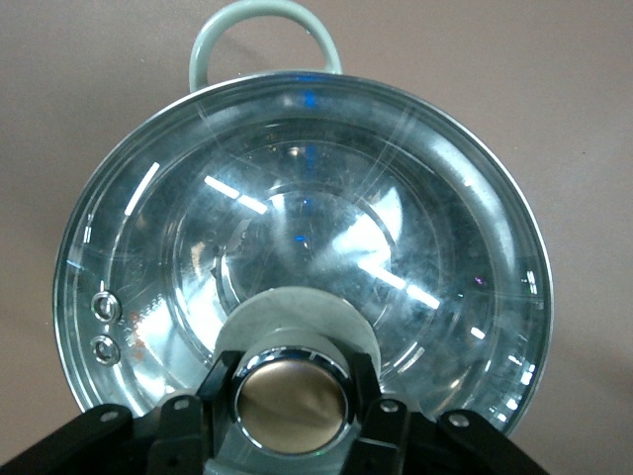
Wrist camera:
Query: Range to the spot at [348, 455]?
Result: About 8.7 centimeters.
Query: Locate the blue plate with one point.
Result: I can't tell, because I don't see any blue plate.
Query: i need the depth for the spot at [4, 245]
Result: About 31.4 centimeters.
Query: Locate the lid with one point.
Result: [297, 229]
